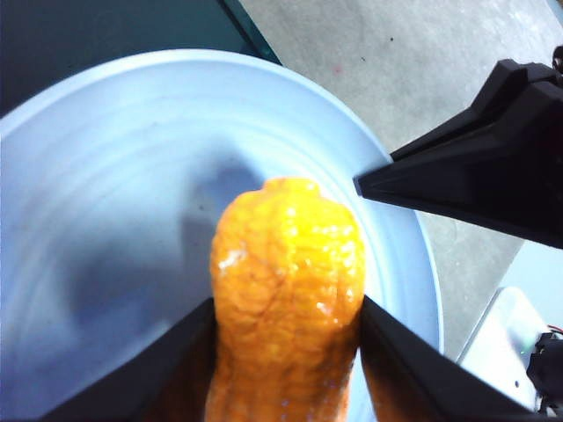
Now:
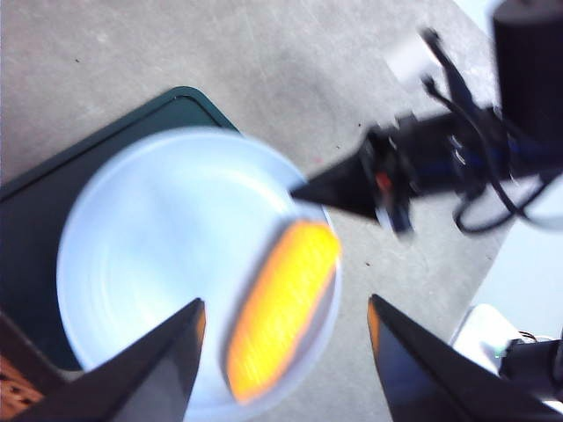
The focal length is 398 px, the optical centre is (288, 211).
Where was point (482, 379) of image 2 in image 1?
on the gripper
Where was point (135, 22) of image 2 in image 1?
out of view
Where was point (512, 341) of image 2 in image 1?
[542, 335]
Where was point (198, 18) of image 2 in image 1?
out of view
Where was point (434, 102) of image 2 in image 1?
[476, 37]
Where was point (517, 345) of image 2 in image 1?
[550, 340]
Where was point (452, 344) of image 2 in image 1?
[476, 332]
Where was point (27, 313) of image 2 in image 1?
out of view
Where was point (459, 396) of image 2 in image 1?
on the gripper
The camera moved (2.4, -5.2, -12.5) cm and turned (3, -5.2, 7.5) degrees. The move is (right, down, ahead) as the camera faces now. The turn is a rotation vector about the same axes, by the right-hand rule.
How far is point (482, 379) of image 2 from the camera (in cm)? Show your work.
In image 1: it moves with the camera, so can't triangulate
Estimated depth ~ 7.6 cm
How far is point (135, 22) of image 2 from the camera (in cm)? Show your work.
In image 1: out of view, so can't triangulate
Estimated depth ~ 45.3 cm
